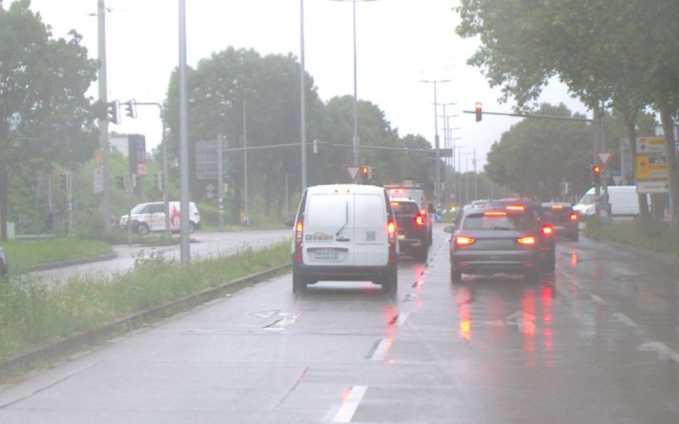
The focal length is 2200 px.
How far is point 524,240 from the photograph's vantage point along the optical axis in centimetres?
4106

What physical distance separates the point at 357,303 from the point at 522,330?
616 cm

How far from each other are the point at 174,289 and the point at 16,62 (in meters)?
49.0

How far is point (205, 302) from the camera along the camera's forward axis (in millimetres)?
30275

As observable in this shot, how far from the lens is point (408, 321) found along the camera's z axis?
35664 millimetres

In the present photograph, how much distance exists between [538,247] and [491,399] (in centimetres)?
2363

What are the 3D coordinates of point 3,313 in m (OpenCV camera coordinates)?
(-3.13, 0.94, 20.44)

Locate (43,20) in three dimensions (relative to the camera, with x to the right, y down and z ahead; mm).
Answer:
(-10231, -6590, 76131)

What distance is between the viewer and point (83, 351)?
2153 cm

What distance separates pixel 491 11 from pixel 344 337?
28.4 meters

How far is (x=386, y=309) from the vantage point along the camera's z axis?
117ft

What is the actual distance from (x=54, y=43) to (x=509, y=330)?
126ft

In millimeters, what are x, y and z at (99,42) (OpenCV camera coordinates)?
(-8371, -5867, 76622)

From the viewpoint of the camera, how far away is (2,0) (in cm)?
7678

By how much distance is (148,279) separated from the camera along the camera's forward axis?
27.7 m

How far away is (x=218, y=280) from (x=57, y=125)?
44.0m

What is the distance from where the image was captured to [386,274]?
117ft

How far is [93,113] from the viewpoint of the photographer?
75.7 meters
